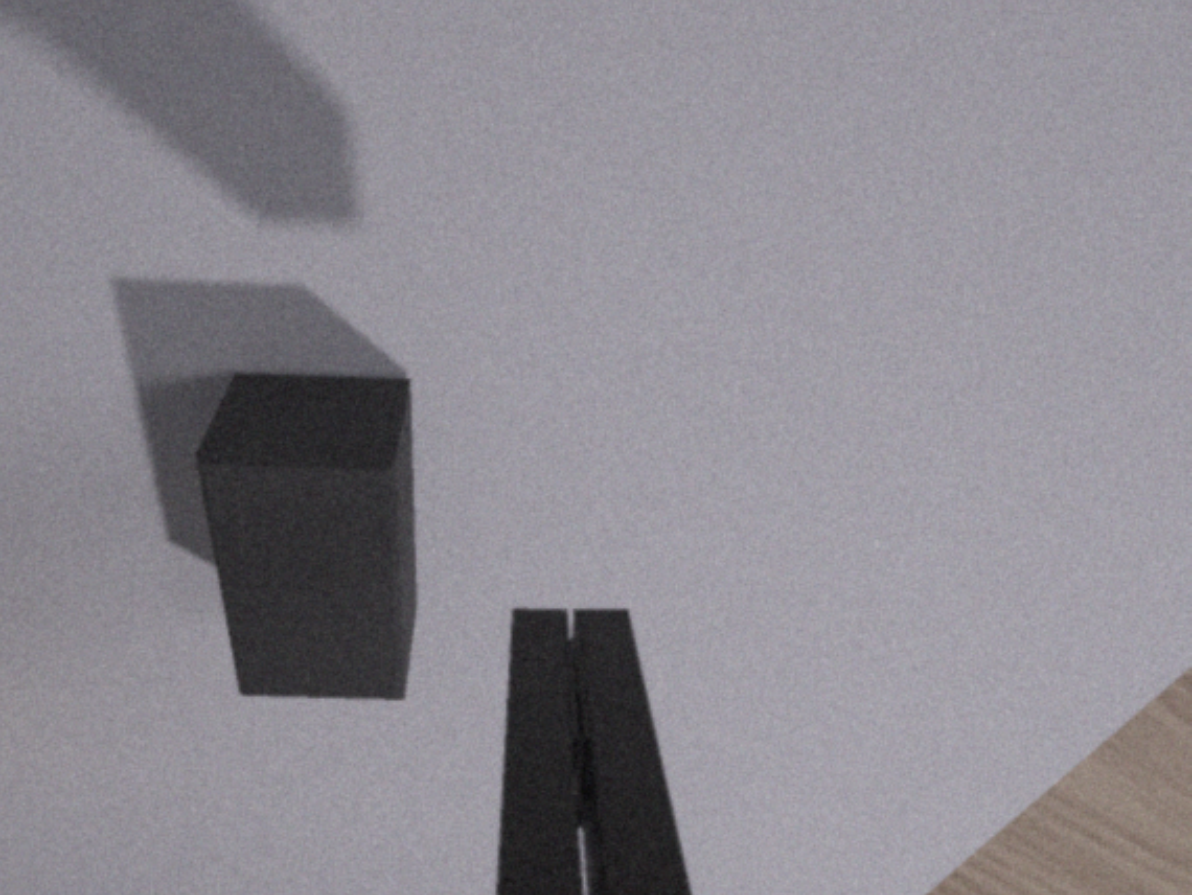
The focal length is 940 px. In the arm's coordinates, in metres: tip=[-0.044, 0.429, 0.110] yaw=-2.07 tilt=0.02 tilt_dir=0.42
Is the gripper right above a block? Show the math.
Block: pixel (314, 532)
Where the gripper would land: (553, 402)
Gap right in the picture: about -0.043 m
Gap up in the picture: about -0.010 m
Picture right, in the arm's axes = (cos(yaw), sin(yaw)) = (cos(-2.07), sin(-2.07)) = (-0.479, -0.878)
Picture up, in the arm's axes = (-sin(yaw), cos(yaw)) = (0.878, -0.479)
Move = gap right * picture right + gap up * picture up = -0.043 * (-0.479, -0.878) + (-0.010) * (0.878, -0.479) = (0.012, 0.043) m
New position = tip + move = (-0.044, 0.429) + (0.012, 0.043) = (-0.032, 0.472) m
Distance to move = sqrt(0.012^2 + 0.043^2) = 0.045 m
Lined up (within 0.02 m)? 0.045 >= 0.02, so no
